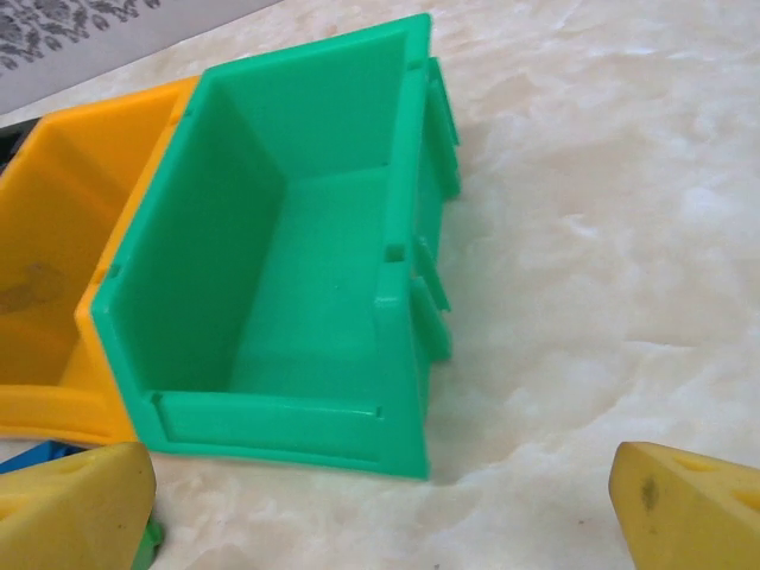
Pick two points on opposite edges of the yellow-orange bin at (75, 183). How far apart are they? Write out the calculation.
Physical size ≈ 18.1 cm
Opposite edges: (45, 437), (103, 100)
Size in the image = √((103 - 45)² + (437 - 100)²) = 342 px
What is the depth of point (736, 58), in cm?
22.9
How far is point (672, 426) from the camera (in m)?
0.16
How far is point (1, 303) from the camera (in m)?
0.24
